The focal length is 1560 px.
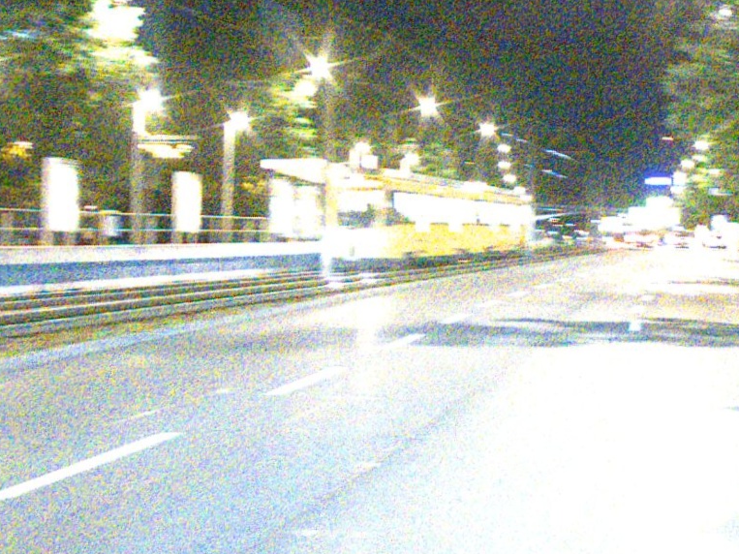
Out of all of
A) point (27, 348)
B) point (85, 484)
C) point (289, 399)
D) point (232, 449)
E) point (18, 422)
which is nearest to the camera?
point (85, 484)

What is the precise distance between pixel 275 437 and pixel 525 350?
9.73 meters

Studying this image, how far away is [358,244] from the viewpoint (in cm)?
5929

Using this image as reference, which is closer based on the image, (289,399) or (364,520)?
(364,520)

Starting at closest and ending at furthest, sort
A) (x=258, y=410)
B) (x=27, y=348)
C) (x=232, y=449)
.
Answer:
1. (x=232, y=449)
2. (x=258, y=410)
3. (x=27, y=348)

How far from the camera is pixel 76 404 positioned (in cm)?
1393

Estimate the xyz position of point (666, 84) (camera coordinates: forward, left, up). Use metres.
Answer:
(55.74, -10.72, 6.64)

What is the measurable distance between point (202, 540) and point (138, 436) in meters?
4.05

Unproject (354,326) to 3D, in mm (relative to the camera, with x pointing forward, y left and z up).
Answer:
(25039, 225, -751)

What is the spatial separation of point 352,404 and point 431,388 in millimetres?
1921

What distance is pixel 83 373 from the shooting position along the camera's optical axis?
1667cm

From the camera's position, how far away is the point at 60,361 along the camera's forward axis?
17726 millimetres

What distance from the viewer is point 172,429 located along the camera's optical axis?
12356 millimetres

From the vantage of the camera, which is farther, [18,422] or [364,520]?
[18,422]

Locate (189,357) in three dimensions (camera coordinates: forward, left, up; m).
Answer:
(18.96, 2.11, -0.91)

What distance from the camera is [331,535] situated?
27.1 feet

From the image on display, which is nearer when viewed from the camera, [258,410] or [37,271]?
[258,410]

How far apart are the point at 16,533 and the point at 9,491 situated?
4.53 ft

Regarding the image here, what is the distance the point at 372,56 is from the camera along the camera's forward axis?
48404mm

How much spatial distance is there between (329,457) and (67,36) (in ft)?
180

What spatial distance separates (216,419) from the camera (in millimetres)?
12955

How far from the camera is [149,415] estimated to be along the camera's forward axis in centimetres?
1328

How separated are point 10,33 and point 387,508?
2327 inches
